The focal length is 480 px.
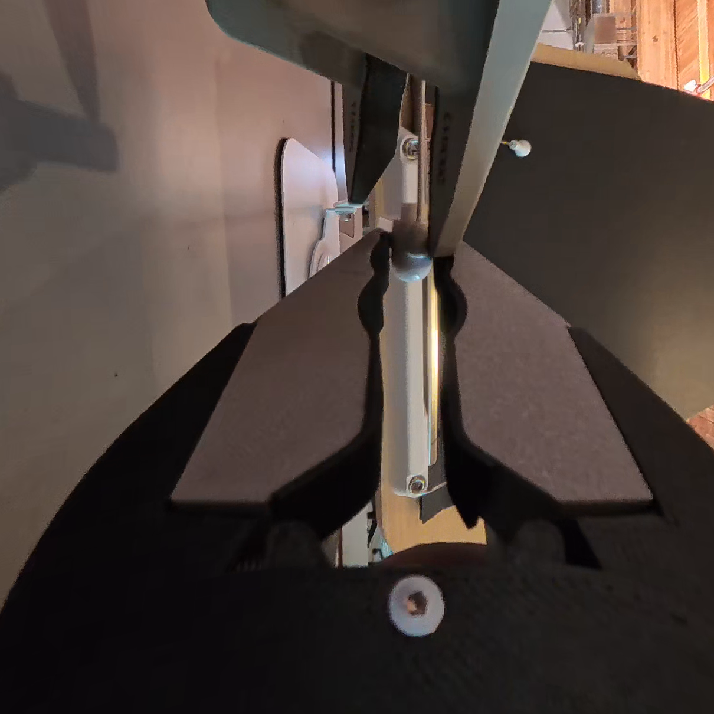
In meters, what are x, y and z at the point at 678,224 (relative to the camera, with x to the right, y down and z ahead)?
(0.276, -0.115, 0.362)

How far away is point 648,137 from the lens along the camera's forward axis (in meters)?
0.32

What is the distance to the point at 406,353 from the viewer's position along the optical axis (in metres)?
0.26

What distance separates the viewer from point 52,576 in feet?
0.21

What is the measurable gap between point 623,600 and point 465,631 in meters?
0.02

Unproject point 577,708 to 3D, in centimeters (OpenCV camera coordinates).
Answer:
(2.0, 3.1, 4.7)

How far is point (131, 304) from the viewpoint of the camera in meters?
0.17

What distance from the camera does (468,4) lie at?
81mm

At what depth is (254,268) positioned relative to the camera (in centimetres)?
27.8

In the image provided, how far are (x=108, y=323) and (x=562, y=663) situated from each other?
15.7 centimetres

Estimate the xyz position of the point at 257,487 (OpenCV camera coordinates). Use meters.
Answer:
(-0.013, 0.017, 0.071)

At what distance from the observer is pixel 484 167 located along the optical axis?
0.326ft

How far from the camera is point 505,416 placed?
0.08m

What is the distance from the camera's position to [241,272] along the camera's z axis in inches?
10.20
